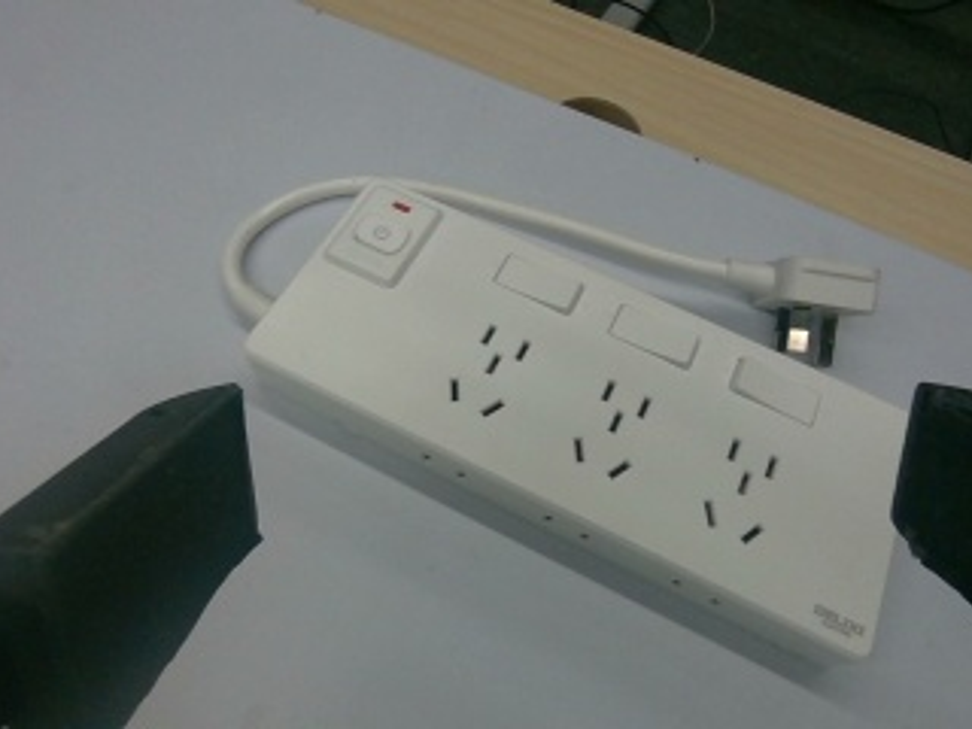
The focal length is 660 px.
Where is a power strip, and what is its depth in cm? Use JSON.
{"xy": [669, 444], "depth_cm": 20.9}
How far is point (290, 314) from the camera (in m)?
0.221
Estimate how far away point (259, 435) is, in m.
0.227
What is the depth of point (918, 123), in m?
1.238
